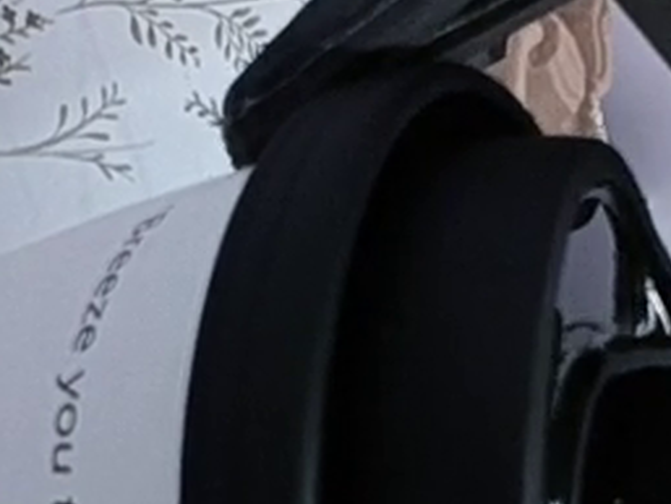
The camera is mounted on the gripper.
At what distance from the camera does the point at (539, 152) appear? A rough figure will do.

roughly 7 cm

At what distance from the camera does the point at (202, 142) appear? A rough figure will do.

roughly 22 cm

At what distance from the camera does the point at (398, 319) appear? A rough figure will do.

roughly 6 cm

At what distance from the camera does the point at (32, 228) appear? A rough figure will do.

roughly 18 cm

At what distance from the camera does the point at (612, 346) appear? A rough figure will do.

roughly 8 cm

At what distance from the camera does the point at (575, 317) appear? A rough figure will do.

roughly 7 cm

